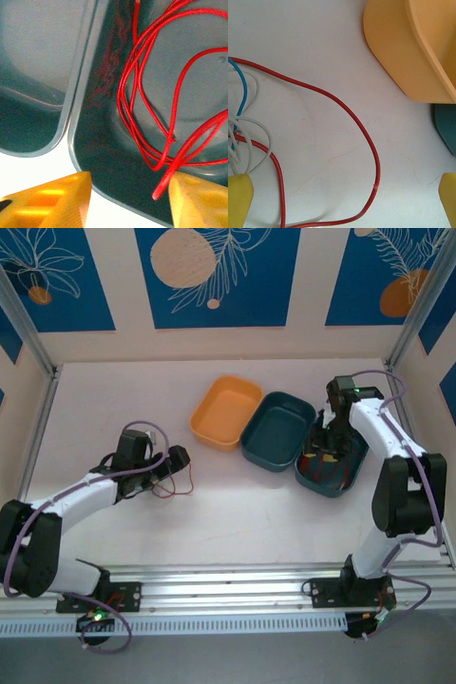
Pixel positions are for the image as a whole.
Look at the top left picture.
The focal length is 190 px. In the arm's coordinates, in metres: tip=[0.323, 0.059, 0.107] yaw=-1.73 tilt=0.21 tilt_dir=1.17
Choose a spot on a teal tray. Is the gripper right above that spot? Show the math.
Teal tray: at (95, 157)
Where the gripper would land: (149, 113)
Offset right in the picture ≈ -0.038 m
Offset up in the picture ≈ -0.026 m
Picture right, in the arm's axes = (cos(yaw), sin(yaw)) = (cos(-1.73), sin(-1.73)) = (-0.159, -0.987)
Picture up, in the arm's axes = (-sin(yaw), cos(yaw)) = (0.987, -0.159)
Move = offset right × picture right + offset up × picture up = -0.038 × (-0.159, -0.987) + (-0.026) × (0.987, -0.159) = (-0.020, 0.042) m
Goal = tip + move = (0.323, 0.059) + (-0.020, 0.042) = (0.303, 0.101) m
Distance to move = √((-0.020)² + 0.042²) = 0.047 m
Lined up (within 0.02 m)? 0.047 ≥ 0.02, so no
